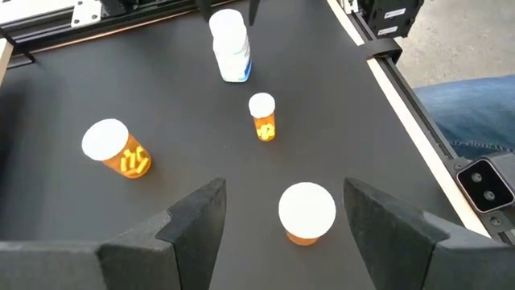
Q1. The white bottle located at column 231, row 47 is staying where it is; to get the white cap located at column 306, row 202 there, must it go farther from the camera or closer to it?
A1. Farther

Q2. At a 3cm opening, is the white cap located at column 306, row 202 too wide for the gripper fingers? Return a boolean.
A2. True

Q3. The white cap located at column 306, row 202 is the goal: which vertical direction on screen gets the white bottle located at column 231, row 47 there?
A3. Down

